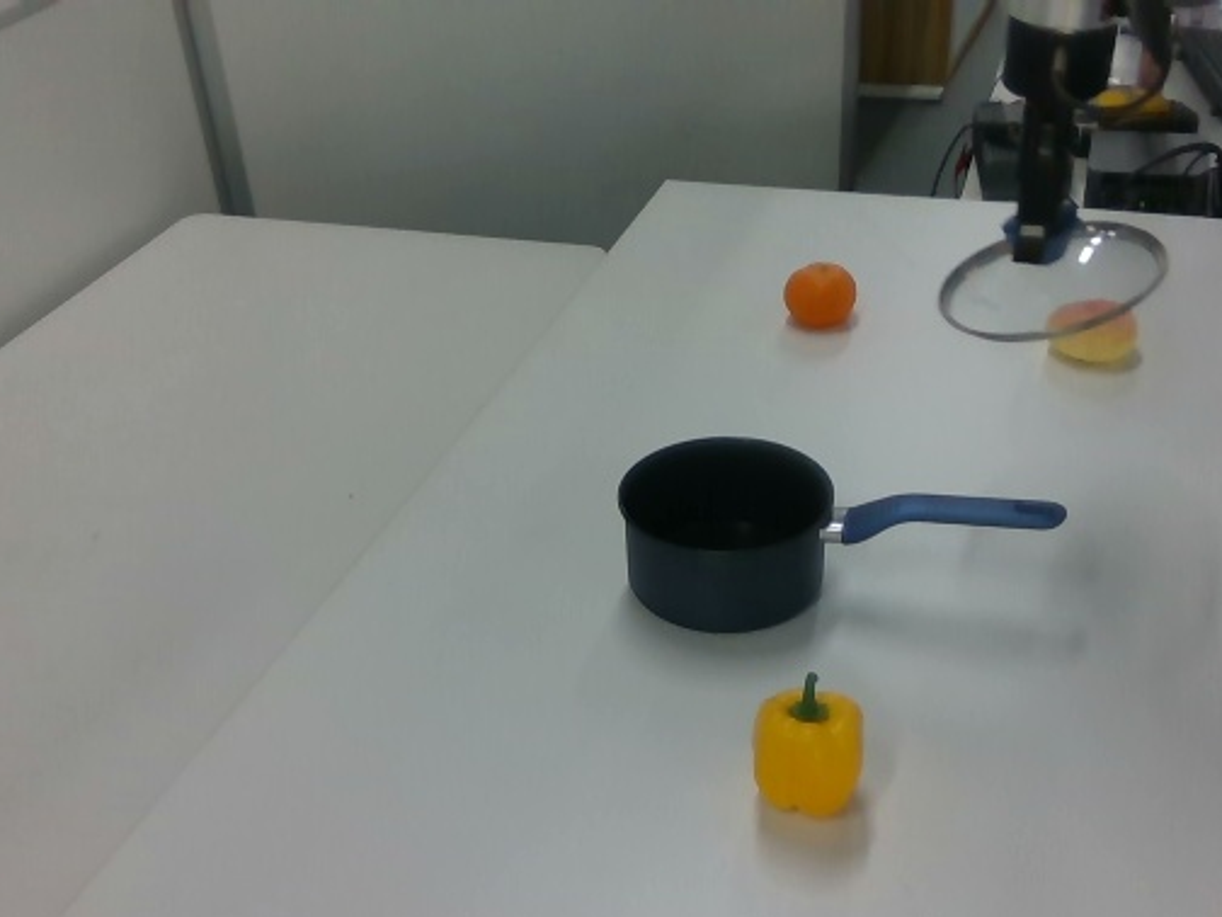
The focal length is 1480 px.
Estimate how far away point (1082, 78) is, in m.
1.019
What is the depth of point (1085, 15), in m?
0.983
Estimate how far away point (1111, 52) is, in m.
1.021
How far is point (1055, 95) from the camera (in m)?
1.027
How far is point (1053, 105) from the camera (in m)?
1.032
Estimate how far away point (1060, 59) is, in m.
1.010
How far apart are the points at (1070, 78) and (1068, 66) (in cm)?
0.9
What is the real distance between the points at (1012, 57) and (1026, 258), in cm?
15.1
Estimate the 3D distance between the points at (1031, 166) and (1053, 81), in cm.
5.8
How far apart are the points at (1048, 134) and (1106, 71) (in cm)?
5.6
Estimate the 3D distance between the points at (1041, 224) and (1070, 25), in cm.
14.7
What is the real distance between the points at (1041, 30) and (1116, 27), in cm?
5.0
